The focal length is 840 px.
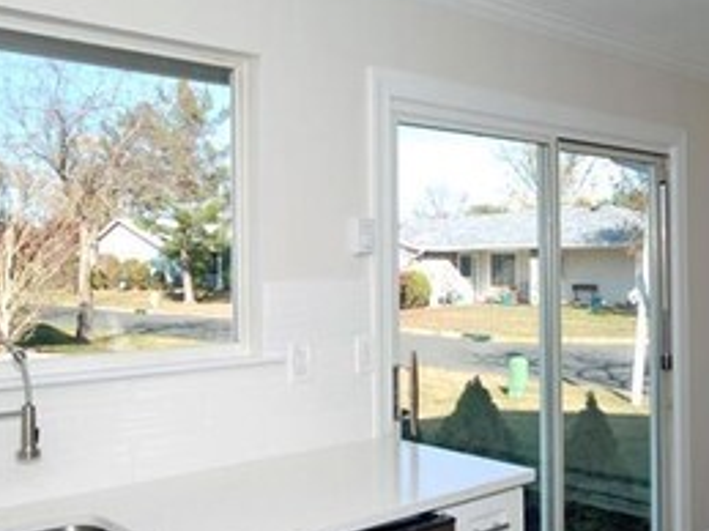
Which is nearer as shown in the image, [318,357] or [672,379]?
[318,357]

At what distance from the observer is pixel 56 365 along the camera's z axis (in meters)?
2.17

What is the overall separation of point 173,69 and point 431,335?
1.23m

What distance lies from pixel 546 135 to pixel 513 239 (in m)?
0.44

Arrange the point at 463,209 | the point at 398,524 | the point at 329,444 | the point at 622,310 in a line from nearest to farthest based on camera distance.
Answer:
the point at 398,524 → the point at 329,444 → the point at 463,209 → the point at 622,310

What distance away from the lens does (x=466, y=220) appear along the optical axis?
10.4 ft

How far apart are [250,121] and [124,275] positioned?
583 mm

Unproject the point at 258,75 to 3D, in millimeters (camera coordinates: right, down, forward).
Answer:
(-272, -548, 2566)

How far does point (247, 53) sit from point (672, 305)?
2.44m

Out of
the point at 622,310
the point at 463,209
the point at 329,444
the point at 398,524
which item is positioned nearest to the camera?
the point at 398,524

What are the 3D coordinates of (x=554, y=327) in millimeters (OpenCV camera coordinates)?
(829, 259, 3411)

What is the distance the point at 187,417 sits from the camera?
2339 mm

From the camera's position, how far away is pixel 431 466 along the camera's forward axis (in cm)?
239

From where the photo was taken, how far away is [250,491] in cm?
213

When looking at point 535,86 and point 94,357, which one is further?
point 535,86

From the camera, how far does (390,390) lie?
2.79 metres

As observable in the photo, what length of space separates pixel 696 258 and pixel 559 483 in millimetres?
1430

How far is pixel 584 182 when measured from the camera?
3624mm

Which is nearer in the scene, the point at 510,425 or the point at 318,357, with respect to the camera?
the point at 318,357

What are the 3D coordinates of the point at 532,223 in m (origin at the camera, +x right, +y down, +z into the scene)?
(0.72, -0.16, 3.38)

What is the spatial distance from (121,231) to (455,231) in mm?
1259

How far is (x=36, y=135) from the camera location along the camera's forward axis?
2255mm

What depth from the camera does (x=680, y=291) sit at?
3.94m
